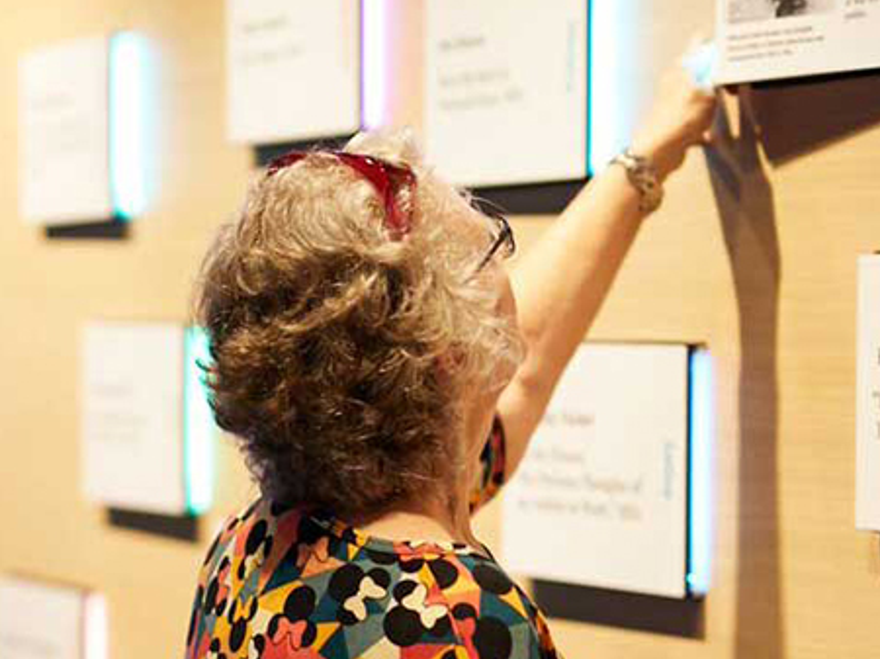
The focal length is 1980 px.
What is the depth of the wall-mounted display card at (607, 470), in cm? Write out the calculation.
Endpoints: (607, 341), (607, 591)
Actual size: about 29.9 cm
Size in the image = 591 - 341 = 250 px
Depth = focal length * actual size / size in the image = 1980 * 29.9 / 250 = 236.8 cm
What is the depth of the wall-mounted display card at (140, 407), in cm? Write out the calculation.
Endpoints: (150, 322), (151, 516)
Actual size: about 31.7 cm
Size in the image = sqrt((151 - 150)^2 + (516 - 322)^2) = 194 px
Depth = focal length * actual size / size in the image = 1980 * 31.7 / 194 = 323.5 cm
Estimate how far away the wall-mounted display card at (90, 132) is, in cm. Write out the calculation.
Endpoints: (88, 37), (88, 227)
Actual size: about 32.3 cm
Size in the image = 227 - 37 = 190 px
Depth = focal length * actual size / size in the image = 1980 * 32.3 / 190 = 336.6 cm
